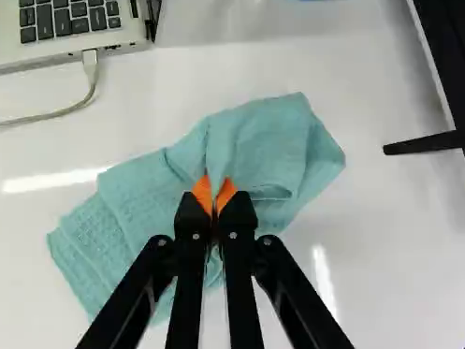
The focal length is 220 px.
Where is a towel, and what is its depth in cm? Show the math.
Position in the image: (269, 144)
Edges: (61, 270), (326, 130)
Apparent size = sqrt((326 - 61)^2 + (270 - 130)^2) = 300 px
Actual size: about 27.4 cm
Depth = focal length * actual size / apparent size = 220 * 27.4 / 300 = 20.1 cm
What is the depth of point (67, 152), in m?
0.220
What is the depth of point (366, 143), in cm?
23.4
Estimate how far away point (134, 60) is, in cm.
24.0
